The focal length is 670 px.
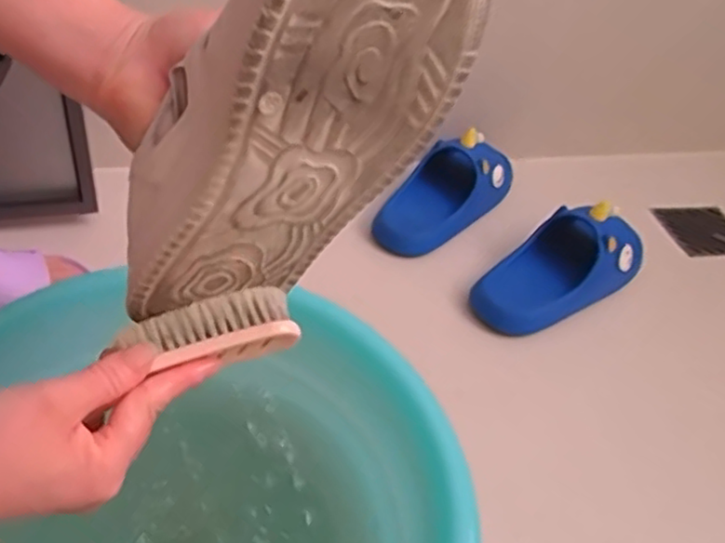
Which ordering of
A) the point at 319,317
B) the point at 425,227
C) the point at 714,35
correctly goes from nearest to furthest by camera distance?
the point at 319,317
the point at 425,227
the point at 714,35

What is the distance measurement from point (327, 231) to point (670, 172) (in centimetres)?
78.3

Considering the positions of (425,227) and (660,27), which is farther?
(660,27)

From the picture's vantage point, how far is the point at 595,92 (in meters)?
1.44

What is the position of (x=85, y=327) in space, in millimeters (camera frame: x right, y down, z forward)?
(-211, 43, 484)

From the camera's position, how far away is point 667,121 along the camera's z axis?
144.0 cm

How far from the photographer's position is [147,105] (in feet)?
1.10

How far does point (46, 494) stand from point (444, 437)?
249 millimetres

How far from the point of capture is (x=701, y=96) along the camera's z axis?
1.40 metres

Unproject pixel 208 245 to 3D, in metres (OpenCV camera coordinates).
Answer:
(-0.076, -0.013, 0.320)

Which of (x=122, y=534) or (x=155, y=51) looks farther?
(x=122, y=534)

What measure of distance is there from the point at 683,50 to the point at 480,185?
717 millimetres

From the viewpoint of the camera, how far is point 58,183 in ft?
2.39

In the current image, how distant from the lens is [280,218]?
326 mm

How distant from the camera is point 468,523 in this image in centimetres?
39.9

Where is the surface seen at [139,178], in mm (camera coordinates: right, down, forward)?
(-120, -50, 347)

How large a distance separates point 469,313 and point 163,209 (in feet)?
1.57

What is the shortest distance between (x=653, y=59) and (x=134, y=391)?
4.332 ft

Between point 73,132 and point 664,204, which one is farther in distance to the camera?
point 664,204

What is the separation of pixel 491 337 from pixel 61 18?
540 millimetres

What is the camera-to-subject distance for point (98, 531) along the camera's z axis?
1.442 feet

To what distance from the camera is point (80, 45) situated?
1.072ft

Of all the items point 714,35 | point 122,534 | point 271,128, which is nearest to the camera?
point 271,128
